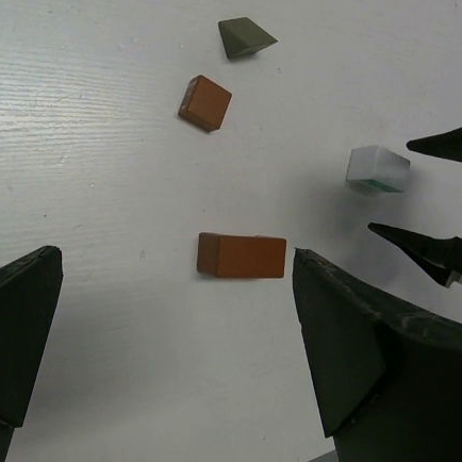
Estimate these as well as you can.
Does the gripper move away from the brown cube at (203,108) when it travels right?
Nope.

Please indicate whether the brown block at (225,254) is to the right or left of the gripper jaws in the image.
Right.

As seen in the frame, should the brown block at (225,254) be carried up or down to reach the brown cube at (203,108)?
Up.

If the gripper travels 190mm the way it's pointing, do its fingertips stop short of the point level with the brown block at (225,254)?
Nope.

